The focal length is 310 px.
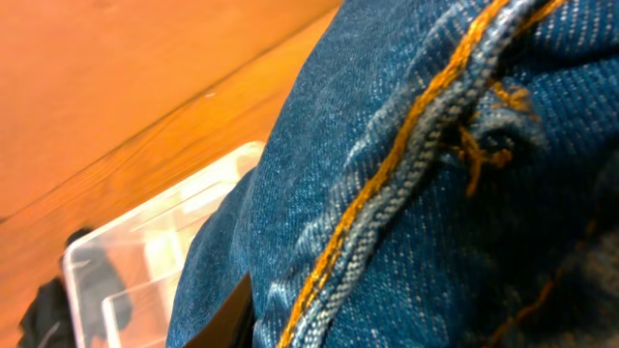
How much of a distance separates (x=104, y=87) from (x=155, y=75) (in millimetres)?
79

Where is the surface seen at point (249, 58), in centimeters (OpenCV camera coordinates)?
(-9.9, -19.6, 53.6)

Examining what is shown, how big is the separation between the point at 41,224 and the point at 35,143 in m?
0.30

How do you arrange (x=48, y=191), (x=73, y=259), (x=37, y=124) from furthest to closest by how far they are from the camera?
(x=48, y=191) > (x=37, y=124) > (x=73, y=259)

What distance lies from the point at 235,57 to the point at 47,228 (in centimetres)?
63.5

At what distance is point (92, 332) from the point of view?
0.47 metres

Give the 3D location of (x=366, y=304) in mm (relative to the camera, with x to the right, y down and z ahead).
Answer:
(11, 25, 59)

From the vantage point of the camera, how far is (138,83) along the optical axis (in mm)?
514

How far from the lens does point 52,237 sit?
2.405 feet

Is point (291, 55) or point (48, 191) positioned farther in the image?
point (48, 191)

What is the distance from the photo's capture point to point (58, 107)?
50.2 centimetres

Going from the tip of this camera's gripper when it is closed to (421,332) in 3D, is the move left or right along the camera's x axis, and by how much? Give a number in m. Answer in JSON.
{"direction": "right", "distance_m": 0.021}

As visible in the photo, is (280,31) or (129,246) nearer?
(280,31)

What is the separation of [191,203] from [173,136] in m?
0.18

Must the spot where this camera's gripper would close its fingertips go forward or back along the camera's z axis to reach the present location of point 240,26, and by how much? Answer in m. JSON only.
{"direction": "forward", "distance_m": 0.374}

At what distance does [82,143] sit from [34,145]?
73mm

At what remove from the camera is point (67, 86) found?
46.8 centimetres

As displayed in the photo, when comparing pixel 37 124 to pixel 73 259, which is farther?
pixel 37 124

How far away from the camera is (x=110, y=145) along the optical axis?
65.5 centimetres

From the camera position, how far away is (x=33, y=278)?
0.74m

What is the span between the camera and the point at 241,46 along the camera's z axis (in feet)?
1.66

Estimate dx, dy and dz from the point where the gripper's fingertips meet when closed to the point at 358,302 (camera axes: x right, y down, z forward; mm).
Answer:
(10, -10, -35)

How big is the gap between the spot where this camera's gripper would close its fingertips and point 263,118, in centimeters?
45.6

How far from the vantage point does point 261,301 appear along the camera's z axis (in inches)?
2.66

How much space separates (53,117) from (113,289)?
305 millimetres

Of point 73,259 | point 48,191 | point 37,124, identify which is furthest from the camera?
point 48,191

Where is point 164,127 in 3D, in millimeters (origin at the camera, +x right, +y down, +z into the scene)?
(-281, -90, 620)
